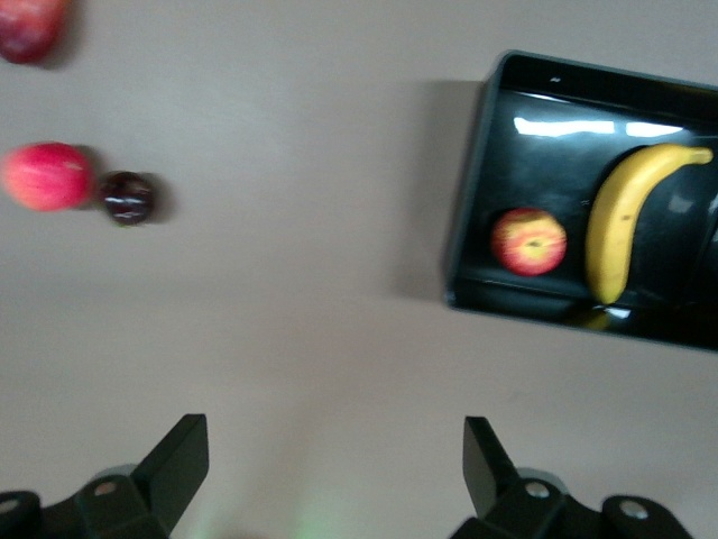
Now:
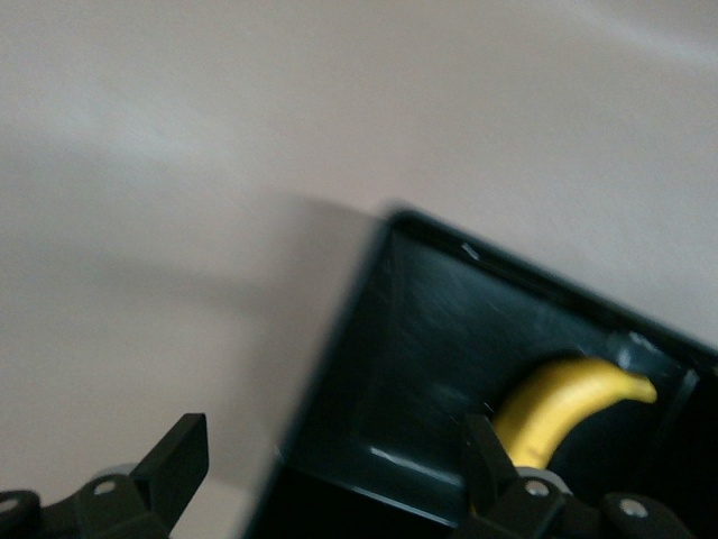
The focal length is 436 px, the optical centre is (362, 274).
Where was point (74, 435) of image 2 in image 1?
[309, 284]
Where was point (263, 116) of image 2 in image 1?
[388, 32]
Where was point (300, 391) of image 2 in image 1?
[450, 220]
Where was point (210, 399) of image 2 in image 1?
[391, 240]
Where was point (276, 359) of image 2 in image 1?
[430, 202]
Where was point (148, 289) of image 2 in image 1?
[337, 173]
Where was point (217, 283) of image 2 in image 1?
[381, 158]
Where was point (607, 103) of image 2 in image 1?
out of view
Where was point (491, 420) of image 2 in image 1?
[589, 210]
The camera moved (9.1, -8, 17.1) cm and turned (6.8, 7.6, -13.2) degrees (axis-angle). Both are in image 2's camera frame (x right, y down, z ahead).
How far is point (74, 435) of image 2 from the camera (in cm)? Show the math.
In image 1: (309, 284)
Lens distortion: small
With the camera's turn undone = (309, 284) rotated by (-6.8, -7.6, 13.2) degrees = (242, 317)
Parallax in x = 242 - 74 = 168 px
Pixels from centre = 242 - 362 = -120 px
Depth = (focal length * move right - pixels from centre * move ahead) / parallax = (436 * 9.1 - (-120) * 17.1) / 168 = (3967.6 - (-2052)) / 168 = 6019.6 / 168 = 35.8 cm
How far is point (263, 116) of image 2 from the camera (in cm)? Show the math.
In image 1: (388, 32)
Lens distortion: small
With the camera's turn undone = (388, 32) rotated by (-6.8, -7.6, 13.2) degrees = (376, 102)
Parallax in x = 376 - 263 = 113 px
Pixels from centre = 376 - 362 = 14 px
Depth = (focal length * move right - pixels from centre * move ahead) / parallax = (436 * 9.1 - 14 * 17.1) / 113 = (3967.6 - 239.4) / 113 = 3728.2 / 113 = 33.0 cm
